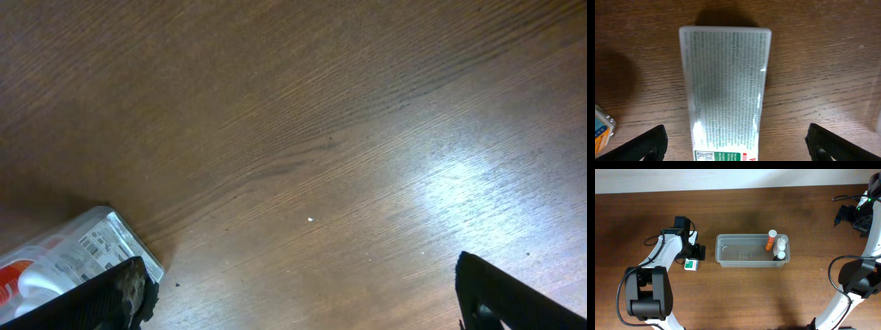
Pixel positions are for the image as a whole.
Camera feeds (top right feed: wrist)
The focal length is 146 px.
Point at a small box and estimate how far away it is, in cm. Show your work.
Pixel: (725, 85)
Edge pixels: (686, 93), (763, 93)
Size in the image = 763 - 686 = 77 px
Real size: about 4.9 cm
Distance from the camera = focal length * real size / size in the image = 146 * 4.9 / 77 = 9.3 cm
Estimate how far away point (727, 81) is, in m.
0.089
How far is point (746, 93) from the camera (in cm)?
9.1
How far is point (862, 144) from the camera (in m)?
0.144
